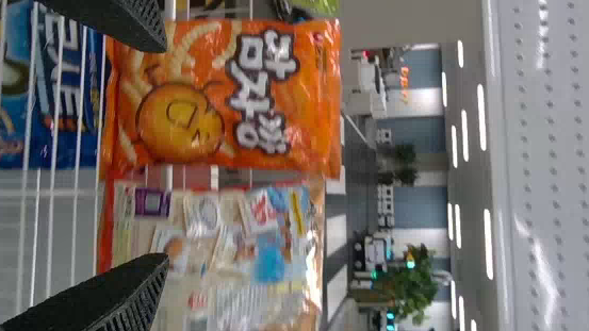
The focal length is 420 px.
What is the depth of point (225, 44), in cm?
39.3
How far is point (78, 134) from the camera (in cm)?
40.2
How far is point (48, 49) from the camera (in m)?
0.38
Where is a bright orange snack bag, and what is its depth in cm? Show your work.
Pixel: (243, 94)
Edge pixels: (108, 96), (340, 99)
Apparent span = √((340 − 108)² + (99 − 96)²) = 232 px
Physical span ≈ 21.4 cm
Depth = focal length × physical span ÷ apparent span = 420 × 21.4 ÷ 232 = 38.7 cm
